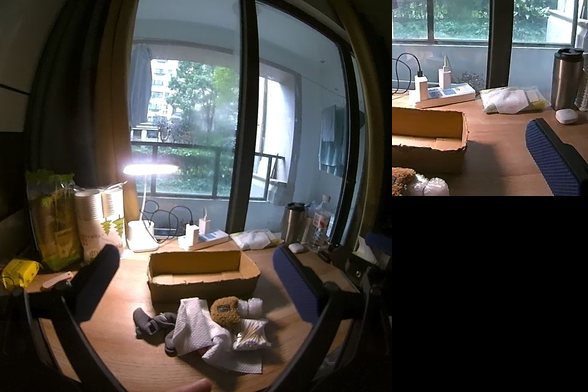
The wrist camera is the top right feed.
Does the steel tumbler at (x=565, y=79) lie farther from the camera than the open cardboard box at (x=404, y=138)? yes
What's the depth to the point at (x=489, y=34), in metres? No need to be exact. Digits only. 0.75
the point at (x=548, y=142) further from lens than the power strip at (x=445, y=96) no
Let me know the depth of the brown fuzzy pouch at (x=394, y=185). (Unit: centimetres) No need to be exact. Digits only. 30
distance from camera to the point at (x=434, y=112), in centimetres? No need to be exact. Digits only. 48
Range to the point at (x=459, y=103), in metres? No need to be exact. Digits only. 0.66
